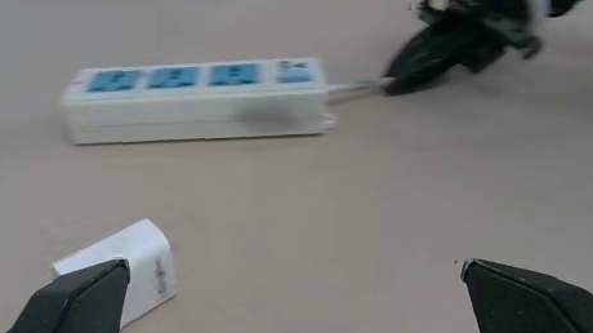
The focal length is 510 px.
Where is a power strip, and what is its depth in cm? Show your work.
Pixel: (273, 96)
Edge pixels: (63, 107), (327, 95)
Apparent size = sqrt((327 - 63)**2 + (107 - 95)**2) = 264 px
Real size ~ 16.2 cm
Distance from the camera = focal length * real size / apparent size = 510 * 16.2 / 264 = 31.3 cm
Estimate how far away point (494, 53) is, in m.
0.35
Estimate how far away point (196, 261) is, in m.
0.24
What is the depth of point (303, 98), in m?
0.31
